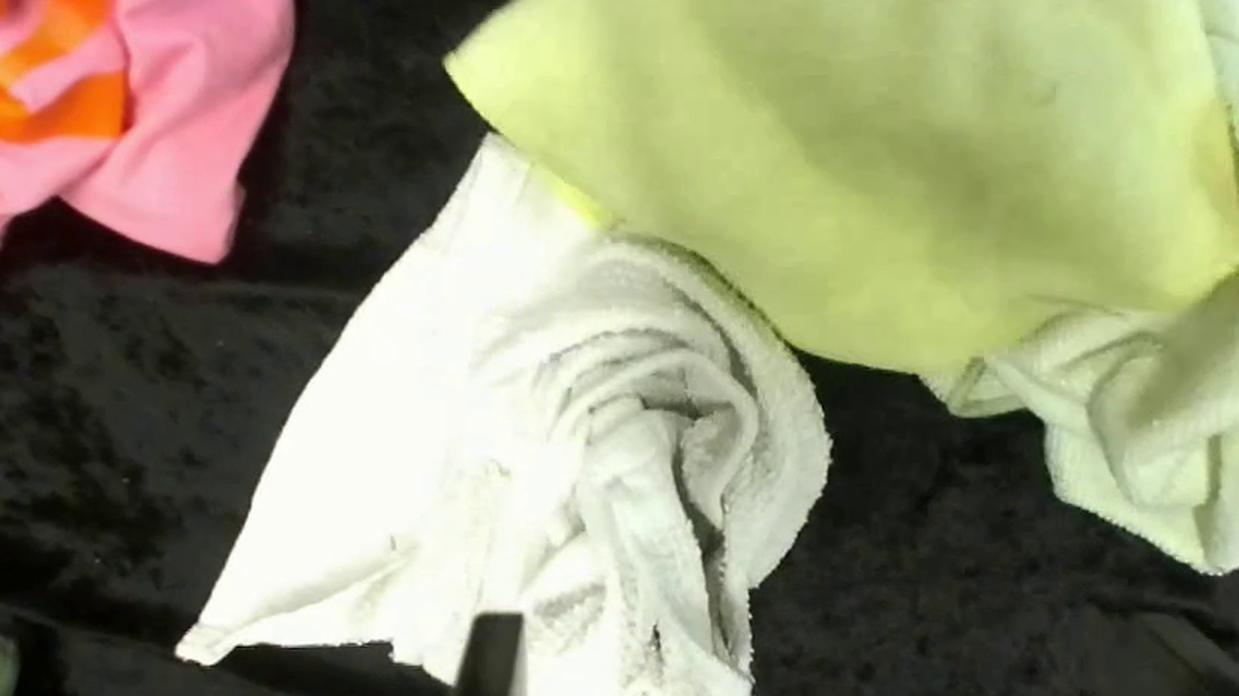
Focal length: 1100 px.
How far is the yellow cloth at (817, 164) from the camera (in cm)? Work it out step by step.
Actual span ≈ 17.6 cm
Edges: (540, 164), (1238, 164)
Span in the image = 1238 - 540 = 698 px
Distance = focal length · actual span / span in the image = 1100 · 17.6 / 698 = 27.7 cm
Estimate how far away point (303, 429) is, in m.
0.36
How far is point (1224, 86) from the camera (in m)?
0.27
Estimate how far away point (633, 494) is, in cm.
29.5
